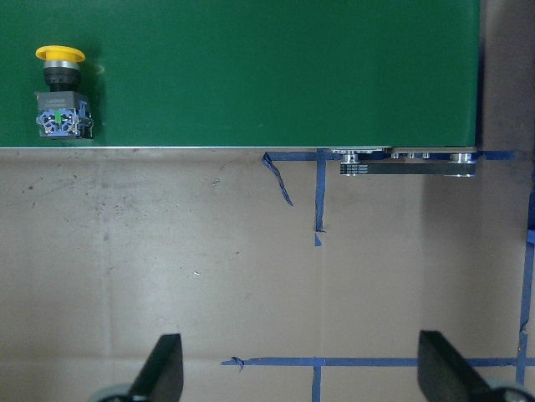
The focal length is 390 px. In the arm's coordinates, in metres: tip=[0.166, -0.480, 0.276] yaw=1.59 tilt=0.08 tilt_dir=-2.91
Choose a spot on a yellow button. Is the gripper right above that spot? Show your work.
Yellow button: at (65, 54)
Spot straight below the gripper: (285, 243)
Error right in the image ≈ -0.193 m
Error up in the image ≈ 0.187 m
Image right, in the arm's axes = (cos(yaw), sin(yaw)) = (cos(1.59), sin(1.59)) = (-0.019, 1.000)
Image up, in the arm's axes = (-sin(yaw), cos(yaw)) = (-1.000, -0.019)
Move = error right × image right + error up × image up = -0.193 × (-0.019, 1.000) + 0.187 × (-1.000, -0.019) = (-0.183, -0.197) m
Goal = tip + move = (0.166, -0.480) + (-0.183, -0.197) = (-0.017, -0.677) m
Distance to move = √((-0.183)² + (-0.197)²) = 0.269 m
Lined up (within 0.02 m)? 0.269 ≥ 0.02, so no
